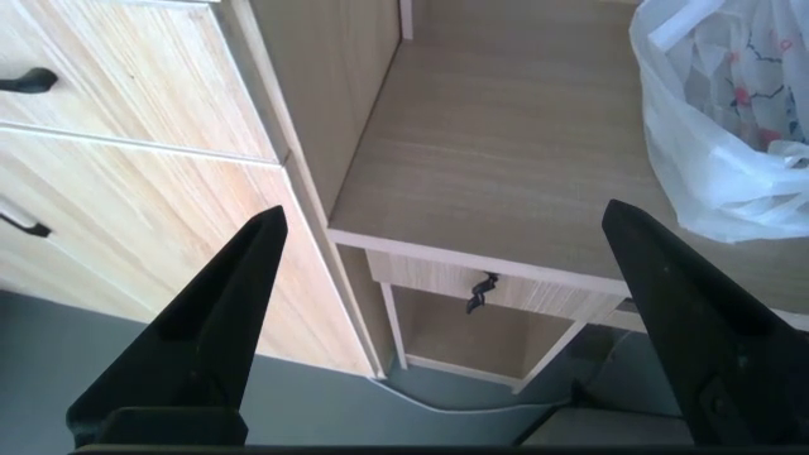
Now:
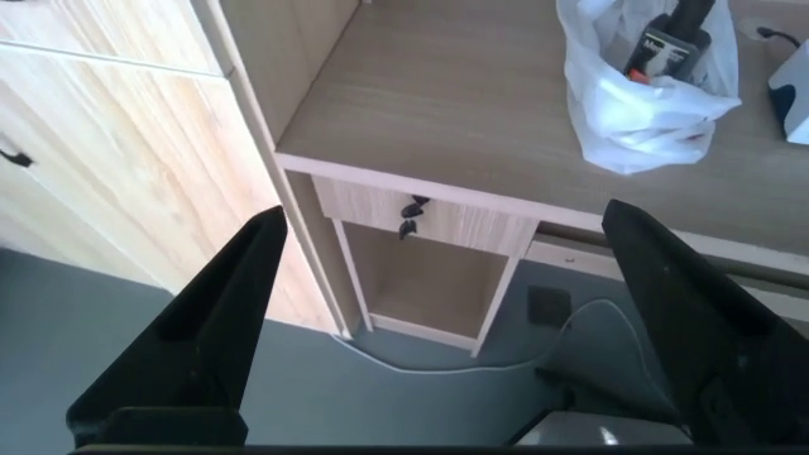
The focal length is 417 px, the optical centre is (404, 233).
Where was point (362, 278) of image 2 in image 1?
[401, 326]
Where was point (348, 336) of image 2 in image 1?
[382, 376]
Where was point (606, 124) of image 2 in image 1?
[718, 195]
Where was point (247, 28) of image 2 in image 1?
[304, 106]
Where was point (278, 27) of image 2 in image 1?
[332, 92]
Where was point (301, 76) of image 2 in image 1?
[350, 137]
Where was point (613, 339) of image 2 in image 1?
[662, 372]
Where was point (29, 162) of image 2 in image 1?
[48, 232]
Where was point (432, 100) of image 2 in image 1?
[497, 157]
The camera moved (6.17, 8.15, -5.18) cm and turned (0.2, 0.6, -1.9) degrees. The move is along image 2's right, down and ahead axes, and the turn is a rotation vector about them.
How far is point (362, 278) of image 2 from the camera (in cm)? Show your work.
Same point in image 1: (401, 326)
Lens distortion: small
Without the rotation = (401, 326) rotated by (-0.2, -0.6, 1.9) degrees = (394, 327)
Shift in y = 327 - 278 = 49 px
Pixels from centre = 327 - 233 = 94 px
Depth = (focal length * move down - pixels from centre * move ahead) / shift = (417 * 8.15 - 94 * (-5.18)) / 49 = (3398.55 - (-486.92)) / 49 = 3885.47 / 49 = 79.3 cm
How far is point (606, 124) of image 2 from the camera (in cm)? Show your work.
Same point in image 1: (718, 195)
Lens distortion: small
Without the rotation = (718, 195) rotated by (-0.2, -0.6, 1.9) degrees = (712, 207)
Shift in x = 712 - 606 = 106 px
Pixels from centre = 712 - 404 = 308 px
Depth = (focal length * move right - pixels from centre * move ahead) / shift = (417 * 6.17 - 308 * (-5.18)) / 106 = (2572.89 - (-1595.44)) / 106 = 4168.33 / 106 = 39.3 cm
